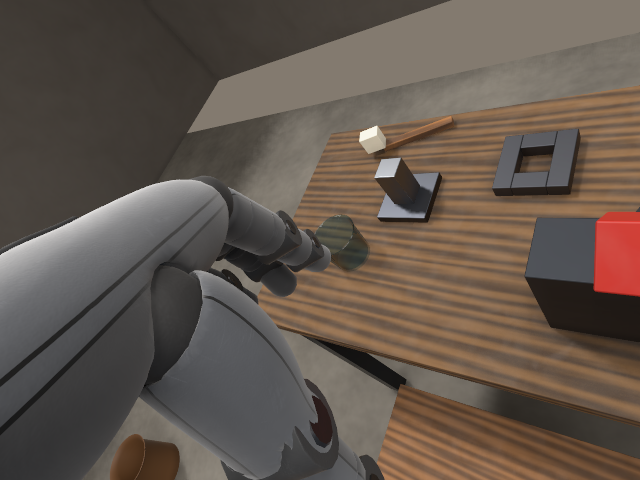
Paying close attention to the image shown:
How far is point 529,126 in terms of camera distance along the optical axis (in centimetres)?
86.5

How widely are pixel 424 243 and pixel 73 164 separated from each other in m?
3.321

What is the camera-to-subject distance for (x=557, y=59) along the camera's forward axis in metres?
1.908

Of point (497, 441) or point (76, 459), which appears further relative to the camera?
point (497, 441)

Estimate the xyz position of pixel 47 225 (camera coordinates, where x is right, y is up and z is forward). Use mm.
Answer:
(-2085, 111, 3190)

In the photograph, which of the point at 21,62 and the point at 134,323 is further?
the point at 21,62

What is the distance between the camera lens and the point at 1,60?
2931 mm

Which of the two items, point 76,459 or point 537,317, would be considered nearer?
point 76,459

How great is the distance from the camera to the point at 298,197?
8.156 ft

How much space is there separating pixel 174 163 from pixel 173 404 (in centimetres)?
402.7

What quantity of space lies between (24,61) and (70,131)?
1.777 ft

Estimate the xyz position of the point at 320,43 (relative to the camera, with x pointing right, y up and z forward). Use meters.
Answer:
(0.004, 1.577, 3.347)

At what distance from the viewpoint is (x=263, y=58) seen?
3.745m

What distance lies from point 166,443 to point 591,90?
2.458 metres

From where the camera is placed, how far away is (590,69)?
177.8 cm

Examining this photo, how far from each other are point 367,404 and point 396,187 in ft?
3.323

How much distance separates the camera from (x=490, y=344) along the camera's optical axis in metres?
0.687

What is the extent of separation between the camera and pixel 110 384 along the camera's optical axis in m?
0.064

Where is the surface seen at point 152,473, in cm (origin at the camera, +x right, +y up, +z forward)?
(-74.0, -103.1, 184.2)

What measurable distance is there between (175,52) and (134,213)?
14.418ft

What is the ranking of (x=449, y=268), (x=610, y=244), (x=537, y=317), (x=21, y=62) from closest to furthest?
1. (x=610, y=244)
2. (x=537, y=317)
3. (x=449, y=268)
4. (x=21, y=62)

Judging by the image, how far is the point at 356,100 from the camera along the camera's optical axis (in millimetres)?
2665

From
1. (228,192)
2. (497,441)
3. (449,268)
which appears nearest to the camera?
(228,192)
